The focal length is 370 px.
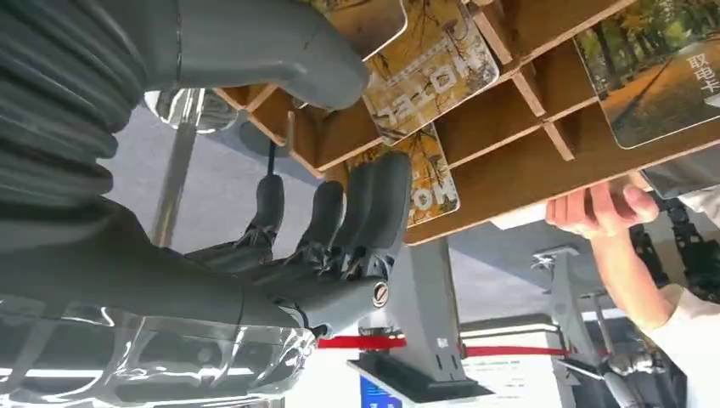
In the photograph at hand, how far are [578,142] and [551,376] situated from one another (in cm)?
610.6

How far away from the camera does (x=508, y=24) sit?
0.13m

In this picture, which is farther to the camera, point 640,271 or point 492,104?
point 640,271

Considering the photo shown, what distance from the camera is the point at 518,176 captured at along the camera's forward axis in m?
0.18

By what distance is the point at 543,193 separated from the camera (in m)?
0.17

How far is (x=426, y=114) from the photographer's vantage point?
0.484 feet

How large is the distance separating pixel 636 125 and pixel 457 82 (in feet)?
0.20

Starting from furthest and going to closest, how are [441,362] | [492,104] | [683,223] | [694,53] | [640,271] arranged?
[683,223] > [441,362] > [640,271] > [492,104] > [694,53]

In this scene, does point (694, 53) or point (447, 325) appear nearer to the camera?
point (694, 53)

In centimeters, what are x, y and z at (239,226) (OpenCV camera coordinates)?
(-76.1, 12.0, 230.1)

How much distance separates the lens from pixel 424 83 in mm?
144

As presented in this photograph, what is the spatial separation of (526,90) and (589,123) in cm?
4.2

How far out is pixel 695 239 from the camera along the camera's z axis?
1.68 m

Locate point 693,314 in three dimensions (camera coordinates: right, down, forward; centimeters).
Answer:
(55.9, 18.1, 61.1)

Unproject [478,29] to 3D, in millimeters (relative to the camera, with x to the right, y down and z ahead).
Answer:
(42, -63, 129)

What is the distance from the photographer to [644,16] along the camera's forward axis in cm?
11.9

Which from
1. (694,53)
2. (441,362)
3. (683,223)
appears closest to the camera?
(694,53)

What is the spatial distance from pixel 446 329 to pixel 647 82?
4.144 ft

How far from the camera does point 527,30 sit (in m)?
0.13

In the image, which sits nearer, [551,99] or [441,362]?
[551,99]

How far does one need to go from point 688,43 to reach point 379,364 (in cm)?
115.3

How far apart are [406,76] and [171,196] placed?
1.19 m

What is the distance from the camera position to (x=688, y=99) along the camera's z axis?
0.11 m
